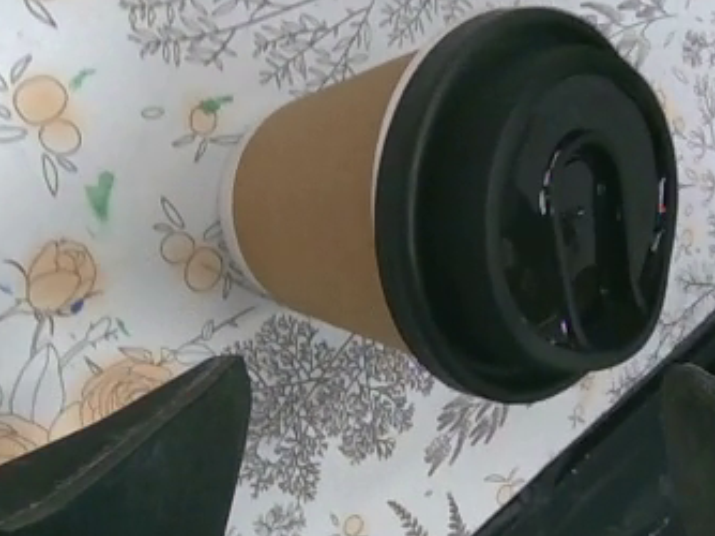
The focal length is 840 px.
**What depth would a depth sensor at the camera report for the black lid seen at (x=542, y=202) in centimetres?**
17.1 cm.

**Looking down the gripper's axis, how far ahead of the tips is the cup seen at (x=330, y=209) in centimetres?**
4.7 cm.

**Must the jaws be moved left so they line up with the cup seen at (x=330, y=209)?**
Yes.

**Left or right: where is the black lid seen at (x=542, y=202) relative to the jaws?**
Right.

